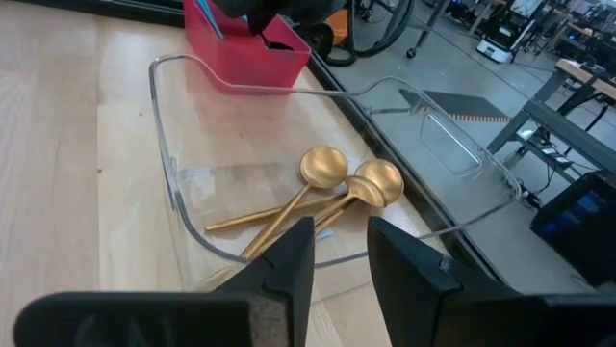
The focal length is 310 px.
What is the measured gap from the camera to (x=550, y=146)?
235.2 centimetres

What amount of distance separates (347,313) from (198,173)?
6.90 inches

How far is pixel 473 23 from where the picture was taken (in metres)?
5.541

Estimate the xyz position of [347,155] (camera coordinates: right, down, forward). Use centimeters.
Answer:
(4.8, -2.4, 38.3)

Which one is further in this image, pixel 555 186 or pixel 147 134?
pixel 555 186

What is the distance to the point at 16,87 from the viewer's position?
0.928 ft

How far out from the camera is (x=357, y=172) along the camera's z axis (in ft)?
1.087

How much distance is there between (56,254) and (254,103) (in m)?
0.262

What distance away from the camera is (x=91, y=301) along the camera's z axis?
34 mm

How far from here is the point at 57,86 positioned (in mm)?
301

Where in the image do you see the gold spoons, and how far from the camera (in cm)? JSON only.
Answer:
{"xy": [323, 166], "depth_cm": 31.4}

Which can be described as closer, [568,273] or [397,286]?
[397,286]

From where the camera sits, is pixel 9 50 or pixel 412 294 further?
pixel 9 50

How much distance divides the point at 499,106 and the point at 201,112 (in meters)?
3.966

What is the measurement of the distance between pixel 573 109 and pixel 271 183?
293.8 cm

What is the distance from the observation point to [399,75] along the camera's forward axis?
3.161 m

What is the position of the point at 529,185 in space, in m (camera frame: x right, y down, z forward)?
(1.661, 0.078, 2.316)

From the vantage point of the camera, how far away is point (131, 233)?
0.729 feet
